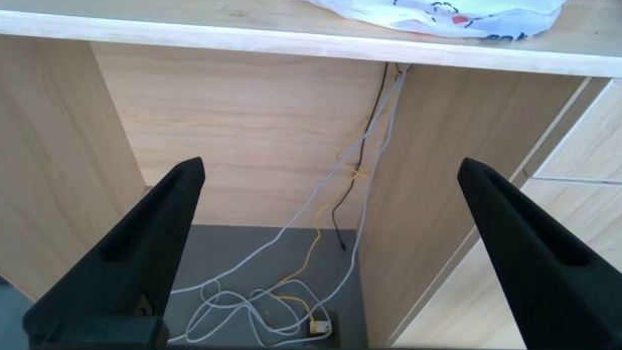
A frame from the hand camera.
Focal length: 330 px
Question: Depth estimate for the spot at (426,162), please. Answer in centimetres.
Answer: 62.4 centimeters

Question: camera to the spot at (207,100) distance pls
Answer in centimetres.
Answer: 77.8 centimeters

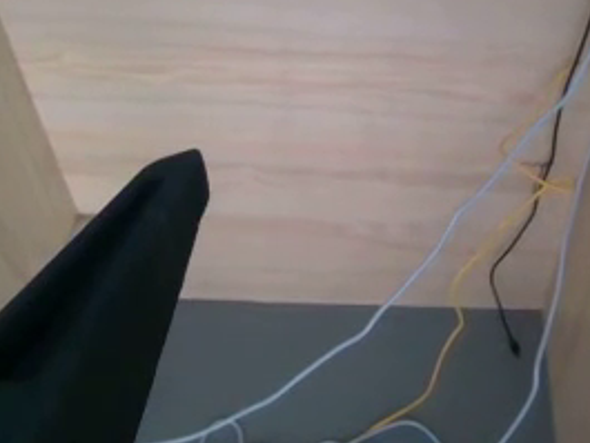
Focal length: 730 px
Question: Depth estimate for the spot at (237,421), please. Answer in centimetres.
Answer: 109.2 centimeters

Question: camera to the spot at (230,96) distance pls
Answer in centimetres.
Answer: 87.5 centimeters

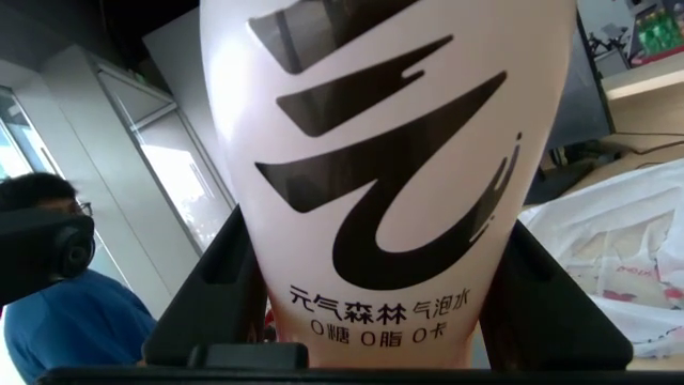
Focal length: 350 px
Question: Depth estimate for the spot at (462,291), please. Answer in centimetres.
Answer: 7.3 centimeters

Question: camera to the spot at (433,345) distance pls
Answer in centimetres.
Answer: 8.0 centimeters

